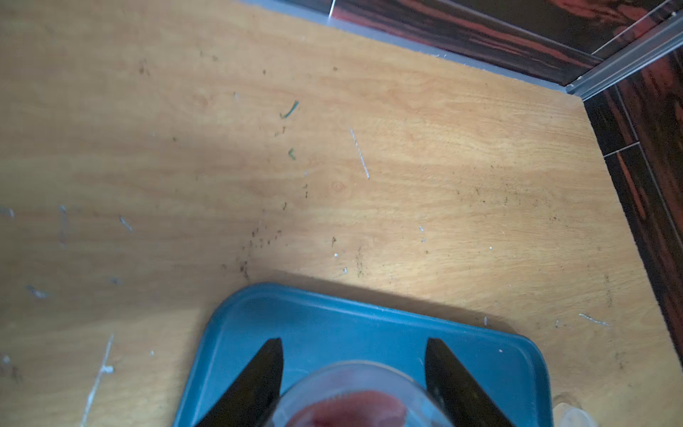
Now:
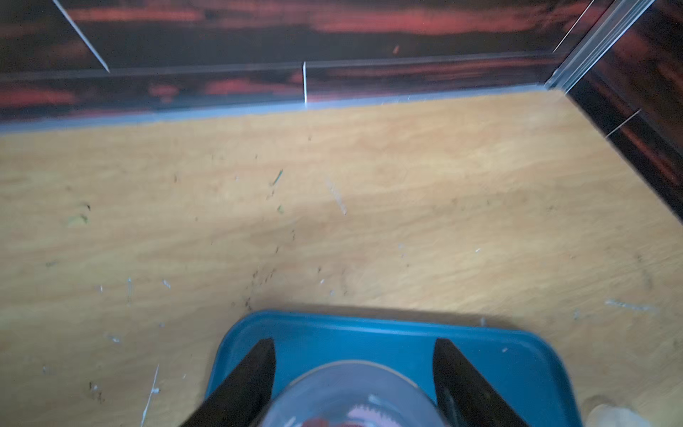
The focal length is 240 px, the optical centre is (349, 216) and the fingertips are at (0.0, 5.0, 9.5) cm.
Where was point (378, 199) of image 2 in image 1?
[405, 169]
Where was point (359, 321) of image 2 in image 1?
[372, 308]
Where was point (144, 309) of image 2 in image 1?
[88, 255]
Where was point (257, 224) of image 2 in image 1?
[261, 167]
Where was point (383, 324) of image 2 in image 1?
[398, 314]
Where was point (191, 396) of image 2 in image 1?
[161, 379]
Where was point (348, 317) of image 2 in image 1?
[361, 302]
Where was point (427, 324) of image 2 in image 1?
[437, 319]
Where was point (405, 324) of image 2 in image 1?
[420, 317]
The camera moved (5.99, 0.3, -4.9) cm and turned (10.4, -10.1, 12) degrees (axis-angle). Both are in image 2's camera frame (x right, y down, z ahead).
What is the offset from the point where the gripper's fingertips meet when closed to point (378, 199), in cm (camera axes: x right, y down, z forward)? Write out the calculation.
In image 1: (405, 169)
Lens distortion: small
With the camera's turn undone = (405, 169) rotated by (-10.4, 10.1, -12) degrees = (443, 196)
Shift in x = 443 − 378 = 65 px
Pixels from centre = 443 − 349 = 94 px
Depth = (focal length × move right − pixels from centre × move ahead) ÷ shift = (240 × 5.99 − 94 × (-4.9)) ÷ 65 = (1437.6 − (-460.6)) ÷ 65 = 1898.2 ÷ 65 = 29.2 cm
Right of the camera = (x − centre x) × depth ÷ focal length = (378 − 349) × 29.2 ÷ 240 = 3.5 cm
Down from the camera = (y − centre y) × depth ÷ focal length = (199 − 216) × 29.2 ÷ 240 = -2.1 cm
Offset = (right, down, depth) − fingertips = (3.5, -2.1, 29.2) − (0.0, 5.0, 9.5) = (3.5, -7.1, 19.7) cm
Would the fingertips close on that exact spot? no
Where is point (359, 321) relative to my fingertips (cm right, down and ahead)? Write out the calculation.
In image 1: (372, 308)
Lens distortion: small
With the camera's turn undone = (372, 308) rotated by (-10.4, 10.1, -12) degrees = (447, 355)
Shift in x = 447 − 359 = 88 px
Pixels from centre = 447 − 349 = 98 px
Depth = (focal length × move right − pixels from centre × move ahead) ÷ shift = (240 × 5.99 − 98 × (-4.9)) ÷ 88 = (1437.6 − (-480.2)) ÷ 88 = 1917.8 ÷ 88 = 21.8 cm
Right of the camera ≈ 0.9 cm
Down from the camera ≈ 9.0 cm
Offset = (right, down, depth) − fingertips = (0.9, 9.0, 21.8) − (0.0, 5.0, 9.5) = (0.9, 4.0, 12.3) cm
Would the fingertips close on that exact spot? no
